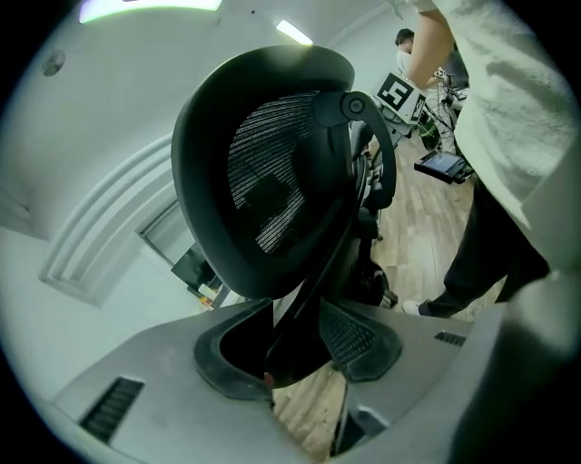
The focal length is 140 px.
Find the depth of point [408, 279]. Report lengths in millimetres. Number only.
=> 821
Can you tell if point [173, 262] is more than 490 millimeters away from the camera?
=> Yes
depth from camera for point [190, 301]
Report lengths in millimetres. Number only.
=> 1084
In this photo, does point [408, 207] lie less than 2000 millimeters from the point the shot was taken from?
=> Yes
